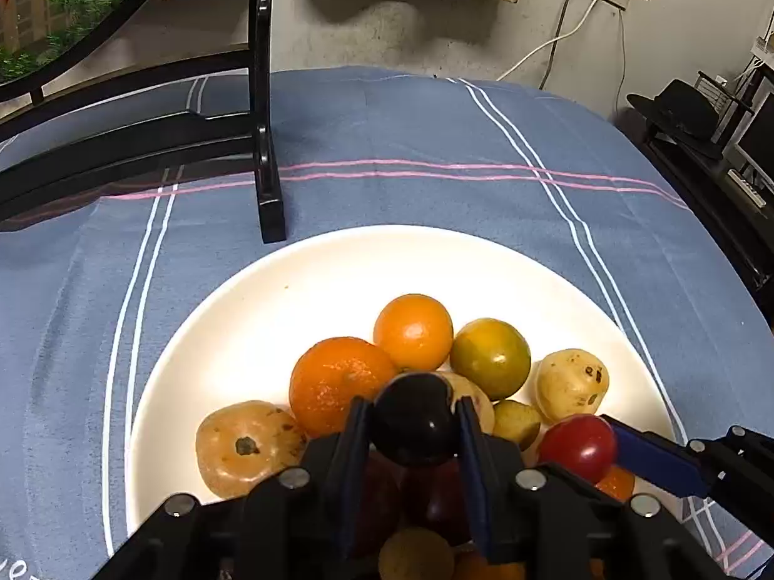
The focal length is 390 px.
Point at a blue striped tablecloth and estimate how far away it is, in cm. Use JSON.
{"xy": [411, 162], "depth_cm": 28.6}
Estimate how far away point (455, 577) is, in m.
0.112
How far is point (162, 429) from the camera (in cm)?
12.9
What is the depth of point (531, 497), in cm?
7.1
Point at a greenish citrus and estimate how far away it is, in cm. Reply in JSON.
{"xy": [490, 357], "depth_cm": 16.3}
